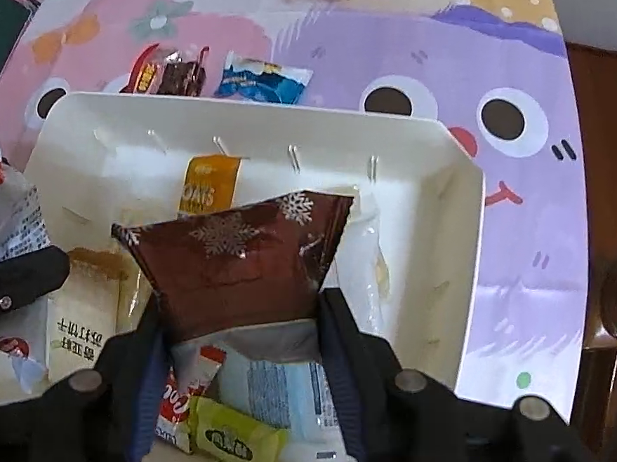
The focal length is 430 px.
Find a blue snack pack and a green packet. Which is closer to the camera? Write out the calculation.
Blue snack pack: pixel (253, 79), depth ≈ 35.5 cm
Green packet: pixel (246, 443), depth ≈ 23.5 cm
Compare the depths: 23.5 < 35.5
Closer to the camera: green packet
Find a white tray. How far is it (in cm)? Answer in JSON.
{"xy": [109, 155], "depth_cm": 38.4}
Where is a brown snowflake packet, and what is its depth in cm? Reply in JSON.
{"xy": [234, 269], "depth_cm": 11.1}
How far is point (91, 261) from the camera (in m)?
0.304
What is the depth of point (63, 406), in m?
0.067
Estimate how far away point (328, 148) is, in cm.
29.5
